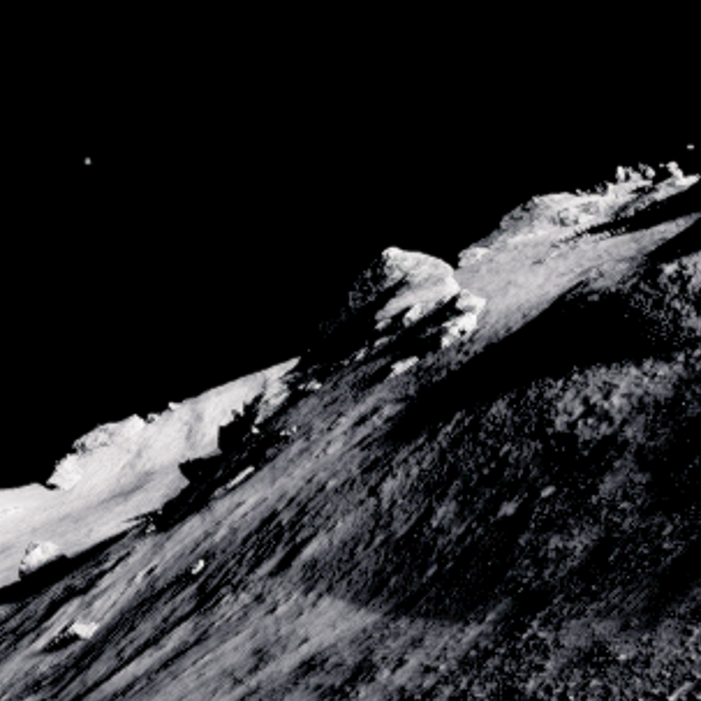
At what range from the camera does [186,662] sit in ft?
49.1

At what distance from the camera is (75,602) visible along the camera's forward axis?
102ft

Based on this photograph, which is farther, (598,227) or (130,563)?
(598,227)

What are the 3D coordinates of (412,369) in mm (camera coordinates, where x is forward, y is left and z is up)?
(44098, -3913, -1233)

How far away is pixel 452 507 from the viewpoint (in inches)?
626

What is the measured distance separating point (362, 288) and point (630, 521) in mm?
70599

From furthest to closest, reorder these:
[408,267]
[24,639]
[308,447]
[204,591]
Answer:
[408,267] → [308,447] → [24,639] → [204,591]

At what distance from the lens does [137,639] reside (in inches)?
845

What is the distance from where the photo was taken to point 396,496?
19813mm

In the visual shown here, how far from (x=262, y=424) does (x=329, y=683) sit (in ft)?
166

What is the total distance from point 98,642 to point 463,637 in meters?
19.8

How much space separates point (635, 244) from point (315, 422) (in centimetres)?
2729

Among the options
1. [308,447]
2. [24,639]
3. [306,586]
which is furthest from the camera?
[308,447]

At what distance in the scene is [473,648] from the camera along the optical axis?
790 cm

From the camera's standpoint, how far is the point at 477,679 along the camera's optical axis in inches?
266

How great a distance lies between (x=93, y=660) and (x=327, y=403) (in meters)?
27.5

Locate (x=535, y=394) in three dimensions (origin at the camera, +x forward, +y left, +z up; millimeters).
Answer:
(20865, -5401, -1320)

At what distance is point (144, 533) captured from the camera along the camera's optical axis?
4955 cm

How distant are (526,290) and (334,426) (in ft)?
60.0

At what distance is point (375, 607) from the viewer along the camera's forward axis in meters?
12.9

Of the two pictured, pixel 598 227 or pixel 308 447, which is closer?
pixel 308 447

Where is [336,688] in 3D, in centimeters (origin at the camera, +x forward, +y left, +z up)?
(902, 14, -418)

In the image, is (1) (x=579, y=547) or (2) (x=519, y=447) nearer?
(1) (x=579, y=547)
